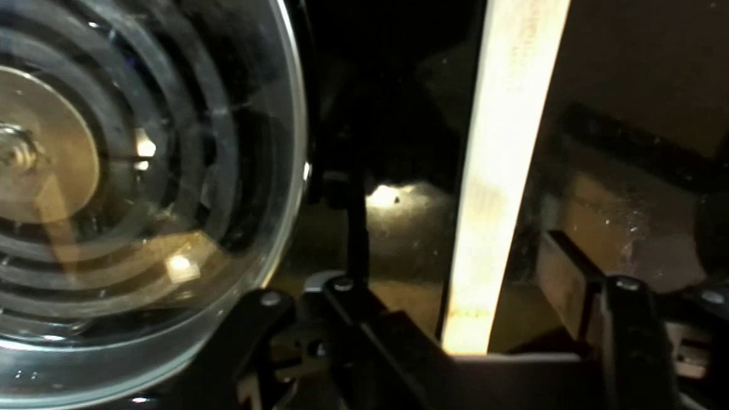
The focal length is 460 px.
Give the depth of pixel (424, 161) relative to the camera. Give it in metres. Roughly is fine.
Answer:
0.17 metres
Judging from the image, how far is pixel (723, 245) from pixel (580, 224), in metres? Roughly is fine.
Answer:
0.07 metres
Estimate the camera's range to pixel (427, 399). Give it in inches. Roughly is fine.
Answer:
3 inches
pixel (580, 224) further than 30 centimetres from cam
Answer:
Nope
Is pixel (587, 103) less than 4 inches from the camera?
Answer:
Nope
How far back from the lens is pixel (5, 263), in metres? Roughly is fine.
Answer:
0.17 metres
